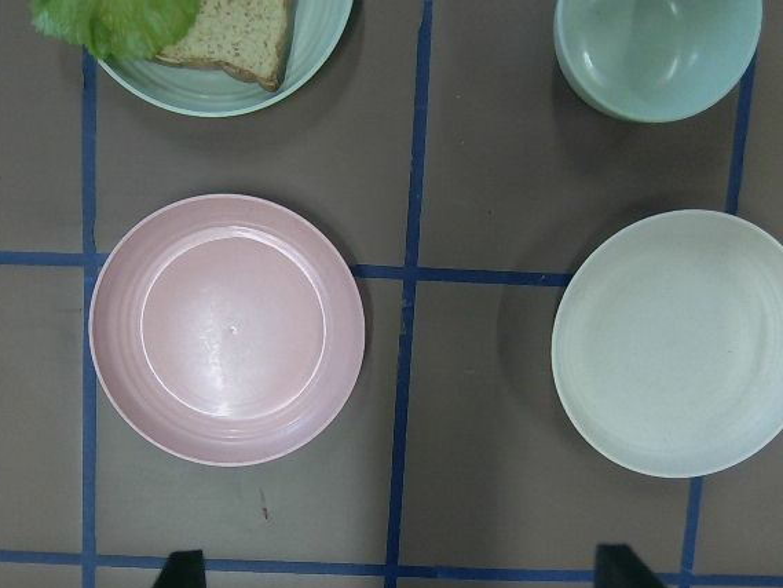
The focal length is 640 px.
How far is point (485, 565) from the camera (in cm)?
52.1
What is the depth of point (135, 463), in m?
0.507
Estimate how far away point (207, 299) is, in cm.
49.1
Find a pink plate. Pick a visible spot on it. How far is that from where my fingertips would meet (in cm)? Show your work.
Where the fingertips would meet: pixel (395, 562), depth ≈ 16.0 cm
Pink plate: pixel (227, 316), depth ≈ 49.3 cm
Ahead = object depth − fingertip depth = 49.3 − 16.0 = 33.3 cm
Right of the fingertips ≈ -10.4 cm
Down from the fingertips ≈ -7.1 cm
Straight-line distance = √(ahead² + right² + down²) = √(33.3² + (-10.4)² + (-7.1)²) = 35.6 cm
